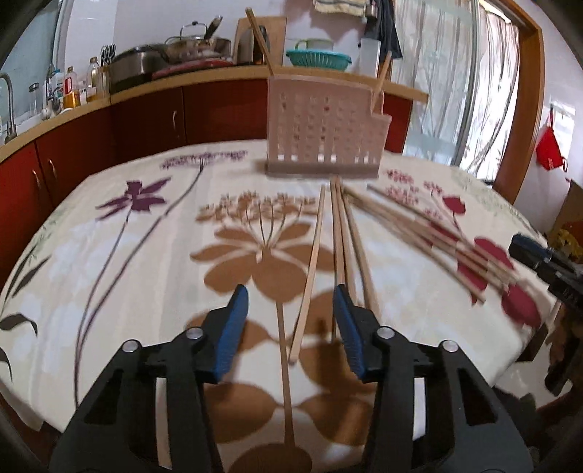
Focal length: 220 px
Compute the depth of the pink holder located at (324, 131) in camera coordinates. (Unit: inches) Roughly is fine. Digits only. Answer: 11
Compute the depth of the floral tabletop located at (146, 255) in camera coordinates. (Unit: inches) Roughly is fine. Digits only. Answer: 7
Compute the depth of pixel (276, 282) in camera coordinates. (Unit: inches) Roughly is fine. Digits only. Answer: 7
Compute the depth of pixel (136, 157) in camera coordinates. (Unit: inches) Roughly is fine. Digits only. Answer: 27
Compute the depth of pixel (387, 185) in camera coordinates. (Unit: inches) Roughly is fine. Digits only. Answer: 13
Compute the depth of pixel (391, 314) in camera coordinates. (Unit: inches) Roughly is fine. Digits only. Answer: 6
